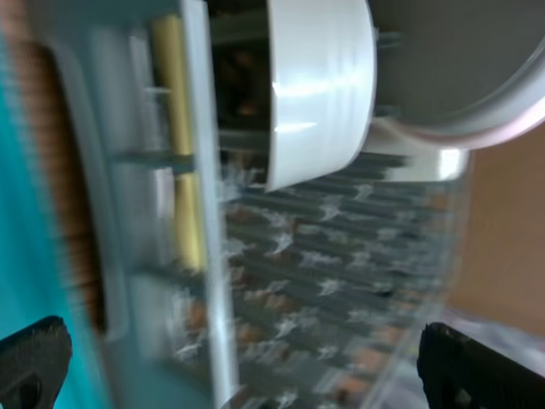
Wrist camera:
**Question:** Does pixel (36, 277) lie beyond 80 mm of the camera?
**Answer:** Yes.

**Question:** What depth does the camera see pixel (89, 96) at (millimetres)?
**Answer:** 150 mm.

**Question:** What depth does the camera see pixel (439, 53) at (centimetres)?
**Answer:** 26.4 cm.

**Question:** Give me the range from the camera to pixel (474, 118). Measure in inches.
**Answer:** 10.3 in.

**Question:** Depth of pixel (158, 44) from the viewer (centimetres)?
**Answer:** 13.6 cm.

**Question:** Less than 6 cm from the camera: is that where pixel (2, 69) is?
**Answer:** No.

